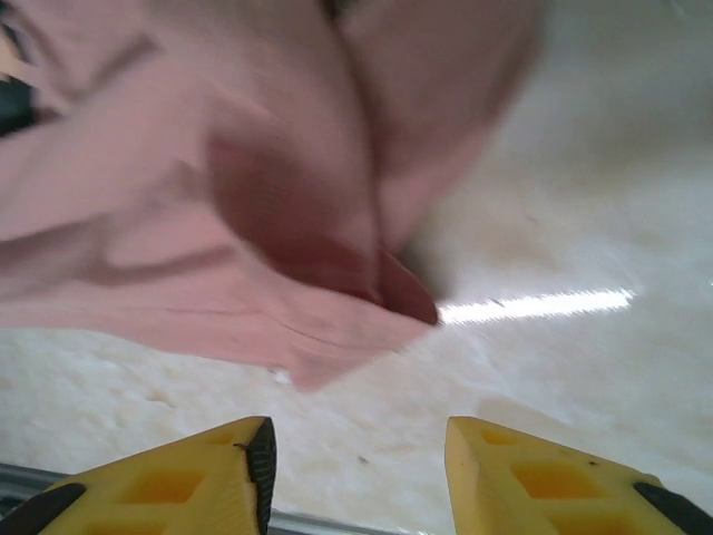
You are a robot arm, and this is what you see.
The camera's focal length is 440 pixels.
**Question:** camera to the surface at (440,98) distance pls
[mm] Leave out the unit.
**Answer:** 138

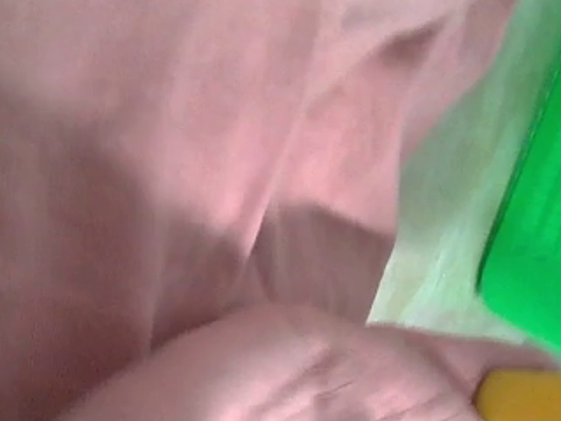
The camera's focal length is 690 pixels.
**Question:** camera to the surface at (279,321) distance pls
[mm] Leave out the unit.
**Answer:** 160

